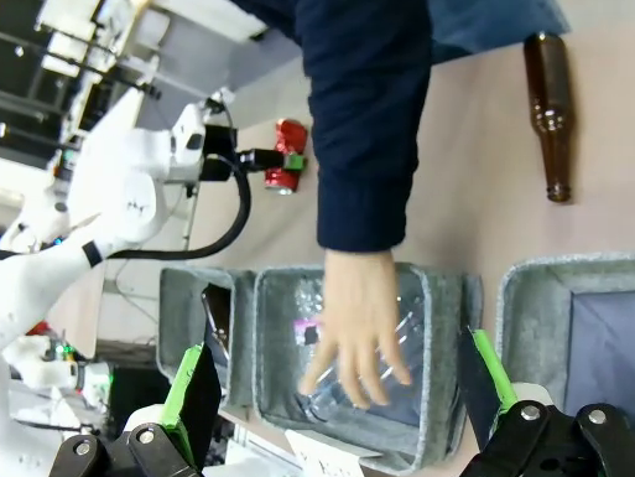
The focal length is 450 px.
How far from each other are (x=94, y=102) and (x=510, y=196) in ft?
13.944

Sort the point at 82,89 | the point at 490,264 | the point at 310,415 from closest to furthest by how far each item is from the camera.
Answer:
1. the point at 490,264
2. the point at 310,415
3. the point at 82,89

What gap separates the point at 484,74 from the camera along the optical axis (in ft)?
1.763

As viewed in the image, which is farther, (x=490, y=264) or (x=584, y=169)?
(x=490, y=264)

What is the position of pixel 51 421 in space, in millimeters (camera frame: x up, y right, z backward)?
(-926, -1356, -1884)

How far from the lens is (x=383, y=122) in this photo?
1.203ft

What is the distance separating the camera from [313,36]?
36.1 cm

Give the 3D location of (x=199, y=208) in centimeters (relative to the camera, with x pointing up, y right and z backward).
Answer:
(7.2, -28.3, -106.3)

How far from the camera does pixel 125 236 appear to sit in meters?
0.614

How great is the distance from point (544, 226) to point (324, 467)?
0.386 meters

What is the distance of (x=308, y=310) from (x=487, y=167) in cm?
31.8

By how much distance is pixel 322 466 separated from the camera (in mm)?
517

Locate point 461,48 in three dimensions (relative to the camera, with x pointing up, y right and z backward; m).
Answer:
(0.314, 0.237, -0.678)

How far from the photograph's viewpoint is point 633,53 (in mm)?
384

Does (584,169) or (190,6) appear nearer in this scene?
(584,169)

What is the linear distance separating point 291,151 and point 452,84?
1.030 ft

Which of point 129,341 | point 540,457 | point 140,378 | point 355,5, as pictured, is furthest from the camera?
point 129,341

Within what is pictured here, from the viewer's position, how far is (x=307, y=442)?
519mm

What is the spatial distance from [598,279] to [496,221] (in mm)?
148

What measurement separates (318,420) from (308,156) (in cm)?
43.9

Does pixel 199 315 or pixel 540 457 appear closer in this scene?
pixel 540 457

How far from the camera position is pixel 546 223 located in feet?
1.456

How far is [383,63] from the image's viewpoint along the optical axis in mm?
355
